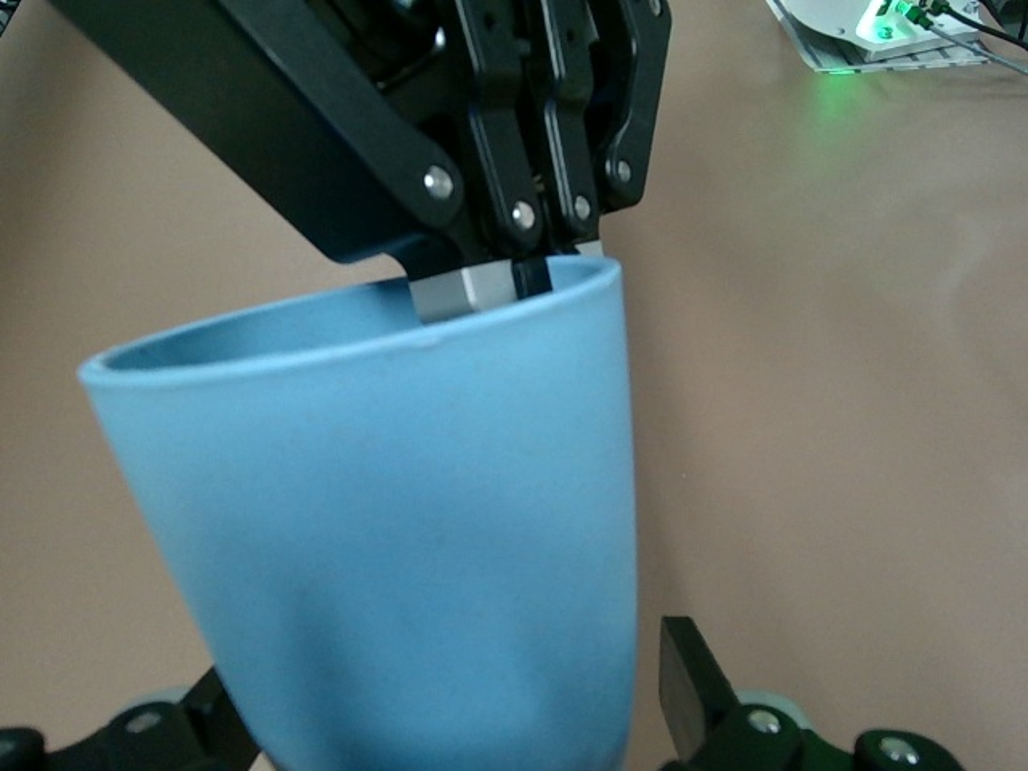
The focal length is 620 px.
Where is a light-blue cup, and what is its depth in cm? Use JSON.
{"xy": [387, 501], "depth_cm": 8.4}
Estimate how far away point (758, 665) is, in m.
0.368
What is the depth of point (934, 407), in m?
0.464
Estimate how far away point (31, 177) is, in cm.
59.6
